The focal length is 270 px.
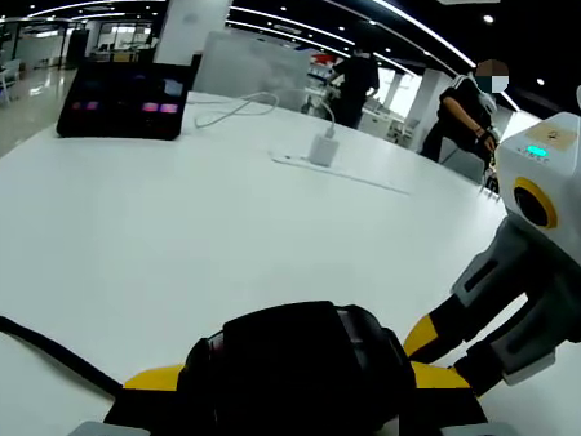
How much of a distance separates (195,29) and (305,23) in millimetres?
2410

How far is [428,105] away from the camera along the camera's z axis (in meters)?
5.142

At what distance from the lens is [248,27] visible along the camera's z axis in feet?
16.559

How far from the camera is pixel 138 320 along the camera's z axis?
0.474 ft

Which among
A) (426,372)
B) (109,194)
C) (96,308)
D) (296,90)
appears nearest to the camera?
(426,372)

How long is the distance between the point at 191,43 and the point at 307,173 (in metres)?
5.156

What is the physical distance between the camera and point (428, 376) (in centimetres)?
8.1

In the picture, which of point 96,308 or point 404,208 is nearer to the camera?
point 96,308

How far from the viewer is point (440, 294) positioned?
0.263m

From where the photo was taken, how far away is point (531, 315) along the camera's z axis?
0.297 ft

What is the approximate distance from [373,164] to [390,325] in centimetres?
51.5

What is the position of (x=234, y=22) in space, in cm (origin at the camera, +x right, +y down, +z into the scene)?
(-129.8, -442.0, 488.5)

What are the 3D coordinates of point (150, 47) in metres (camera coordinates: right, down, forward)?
(-2.698, -3.344, 3.978)

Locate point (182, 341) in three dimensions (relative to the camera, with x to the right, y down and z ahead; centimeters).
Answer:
(-6.7, 7.3, 14.4)

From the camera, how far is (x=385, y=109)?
5.179 metres

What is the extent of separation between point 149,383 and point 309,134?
701mm

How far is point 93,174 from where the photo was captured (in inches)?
10.48

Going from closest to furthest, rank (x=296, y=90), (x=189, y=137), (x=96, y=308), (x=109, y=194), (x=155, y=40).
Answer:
(x=96, y=308) → (x=109, y=194) → (x=189, y=137) → (x=296, y=90) → (x=155, y=40)

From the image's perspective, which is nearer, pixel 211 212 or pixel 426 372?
pixel 426 372

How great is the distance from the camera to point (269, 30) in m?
5.116

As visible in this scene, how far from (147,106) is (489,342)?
511 mm

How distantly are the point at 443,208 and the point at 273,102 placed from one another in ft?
2.584

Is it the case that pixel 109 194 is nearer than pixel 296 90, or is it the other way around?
pixel 109 194
